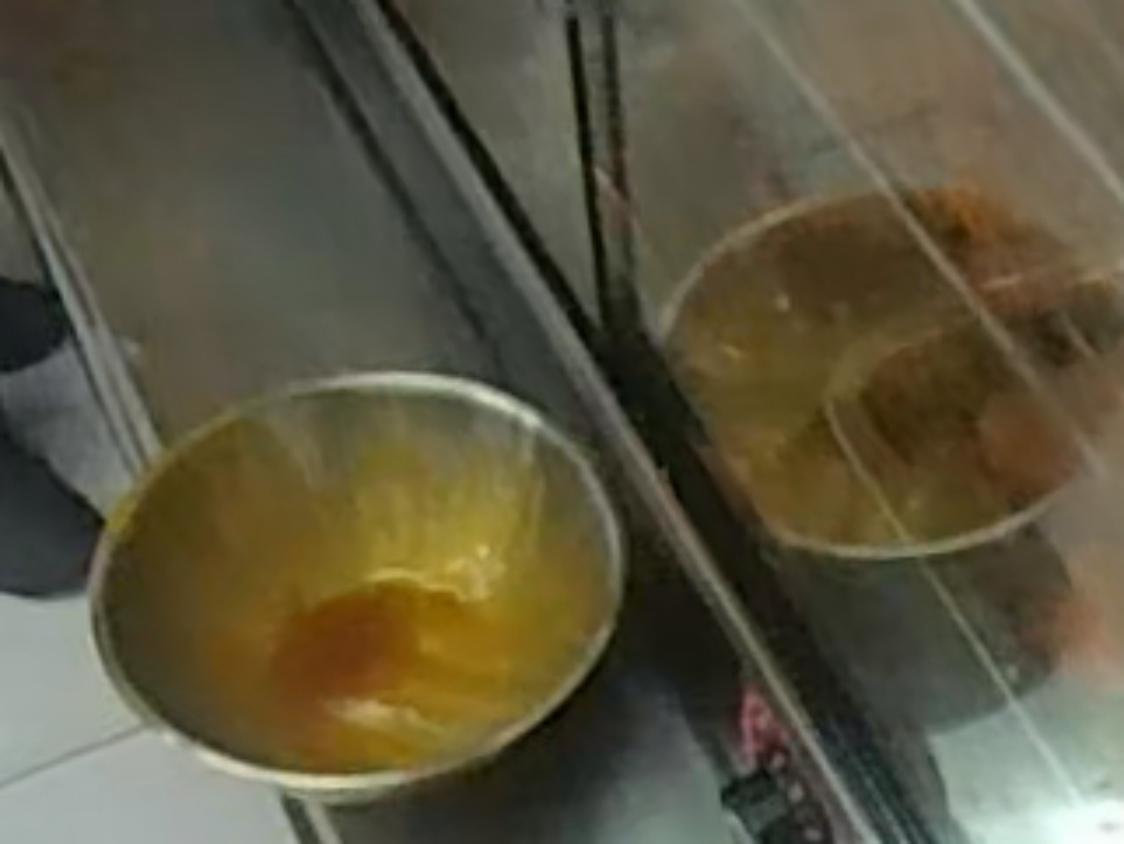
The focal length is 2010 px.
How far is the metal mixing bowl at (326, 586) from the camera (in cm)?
79.0
